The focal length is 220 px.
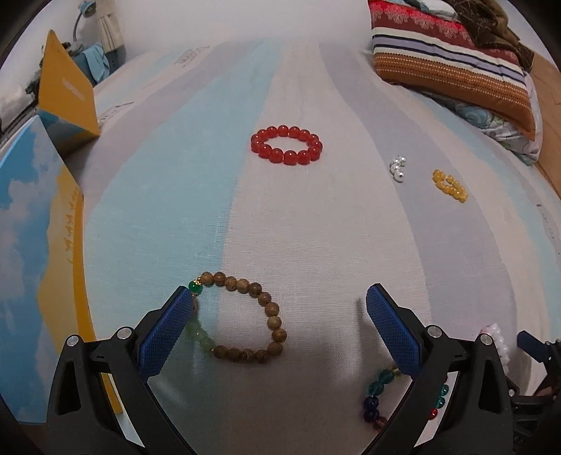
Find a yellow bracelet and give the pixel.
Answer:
(450, 186)

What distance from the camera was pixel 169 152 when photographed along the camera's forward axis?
212 millimetres

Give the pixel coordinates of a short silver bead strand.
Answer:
(397, 170)

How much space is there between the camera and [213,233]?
0.498 ft

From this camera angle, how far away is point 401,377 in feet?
0.321

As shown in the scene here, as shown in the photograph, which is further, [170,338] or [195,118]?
[195,118]

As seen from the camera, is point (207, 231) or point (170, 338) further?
point (207, 231)

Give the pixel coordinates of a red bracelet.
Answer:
[285, 145]

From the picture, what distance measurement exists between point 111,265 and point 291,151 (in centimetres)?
19.1

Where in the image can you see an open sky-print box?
[31,245]

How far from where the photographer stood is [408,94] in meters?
0.477

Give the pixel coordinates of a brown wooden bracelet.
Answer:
(273, 320)

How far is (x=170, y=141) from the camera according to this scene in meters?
0.227

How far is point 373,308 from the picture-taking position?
4.00 inches

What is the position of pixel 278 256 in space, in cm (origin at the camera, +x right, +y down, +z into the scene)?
(-0.1, 1.8, 14.4)

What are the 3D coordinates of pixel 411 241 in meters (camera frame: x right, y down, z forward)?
(0.110, 0.010, 0.155)

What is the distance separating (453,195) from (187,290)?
0.282 metres

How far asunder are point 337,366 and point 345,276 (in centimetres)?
6.0

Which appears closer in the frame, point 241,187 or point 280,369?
point 280,369

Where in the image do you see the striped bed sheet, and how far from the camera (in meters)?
[315, 228], 0.159 meters

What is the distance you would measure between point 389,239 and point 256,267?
0.105m

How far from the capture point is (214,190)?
177 millimetres

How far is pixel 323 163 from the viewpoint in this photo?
0.672ft
